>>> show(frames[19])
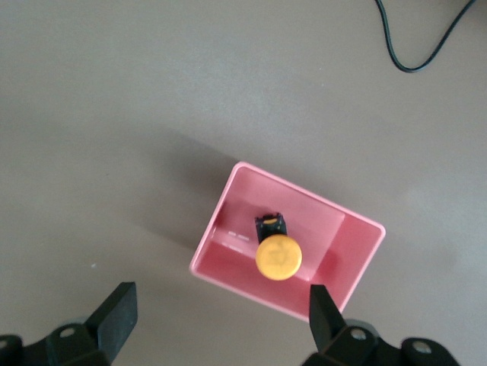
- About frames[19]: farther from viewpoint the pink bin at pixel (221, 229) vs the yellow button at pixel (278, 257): the pink bin
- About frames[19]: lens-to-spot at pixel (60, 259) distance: 32.4 cm
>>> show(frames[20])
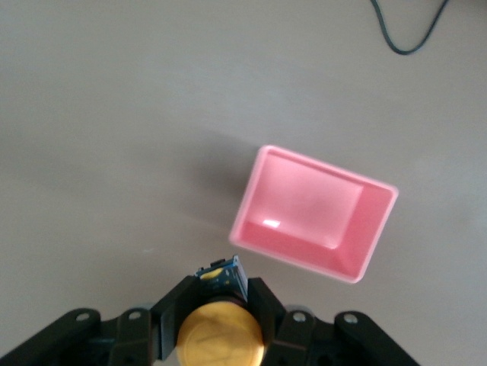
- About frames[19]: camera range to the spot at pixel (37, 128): 29.9 cm
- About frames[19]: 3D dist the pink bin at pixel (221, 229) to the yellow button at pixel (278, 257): 9.5 cm
